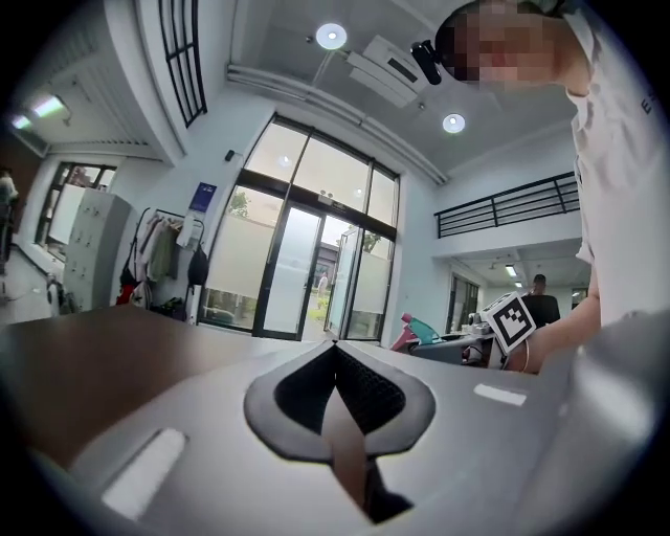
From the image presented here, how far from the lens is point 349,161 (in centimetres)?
329.9

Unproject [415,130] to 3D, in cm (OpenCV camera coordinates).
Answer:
(214.9, -358.5, 321.5)

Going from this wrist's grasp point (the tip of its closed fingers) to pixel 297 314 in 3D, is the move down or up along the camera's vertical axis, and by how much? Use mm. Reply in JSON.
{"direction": "down", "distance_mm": 818}

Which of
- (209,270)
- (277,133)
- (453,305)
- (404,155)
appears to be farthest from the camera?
(453,305)

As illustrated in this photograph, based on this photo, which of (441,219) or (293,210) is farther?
(441,219)

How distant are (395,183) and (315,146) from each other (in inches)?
89.51

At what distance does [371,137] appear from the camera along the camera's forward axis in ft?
10.162

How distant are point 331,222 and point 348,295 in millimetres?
1487

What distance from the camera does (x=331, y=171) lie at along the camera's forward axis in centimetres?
307.4

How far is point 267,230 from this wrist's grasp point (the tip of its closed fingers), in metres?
2.718

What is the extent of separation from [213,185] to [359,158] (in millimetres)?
3193

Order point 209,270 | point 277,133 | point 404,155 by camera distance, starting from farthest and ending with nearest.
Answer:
point 404,155 → point 277,133 → point 209,270

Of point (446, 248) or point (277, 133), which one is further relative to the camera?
point (446, 248)

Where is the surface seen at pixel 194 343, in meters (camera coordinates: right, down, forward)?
(-0.473, 0.269, 0.398)

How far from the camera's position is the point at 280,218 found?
2.537m

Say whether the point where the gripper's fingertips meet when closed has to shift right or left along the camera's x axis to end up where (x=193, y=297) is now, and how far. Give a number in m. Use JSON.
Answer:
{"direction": "left", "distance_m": 1.883}

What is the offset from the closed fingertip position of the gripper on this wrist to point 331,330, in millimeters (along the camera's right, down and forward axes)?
(-78, 1385, 3190)

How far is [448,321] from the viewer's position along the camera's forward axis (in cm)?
443.7

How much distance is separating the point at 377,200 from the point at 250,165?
110.52 inches

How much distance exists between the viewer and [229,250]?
2.236 m

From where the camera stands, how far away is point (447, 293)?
158.31 inches

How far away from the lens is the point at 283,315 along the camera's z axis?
252.8 cm

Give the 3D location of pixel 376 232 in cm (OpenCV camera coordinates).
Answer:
(91.6, -69.0, 338.3)

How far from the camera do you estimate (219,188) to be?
1918mm

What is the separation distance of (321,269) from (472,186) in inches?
170.27

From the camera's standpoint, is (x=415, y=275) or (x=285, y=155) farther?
(x=415, y=275)

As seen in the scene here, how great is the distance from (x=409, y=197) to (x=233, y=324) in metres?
4.601
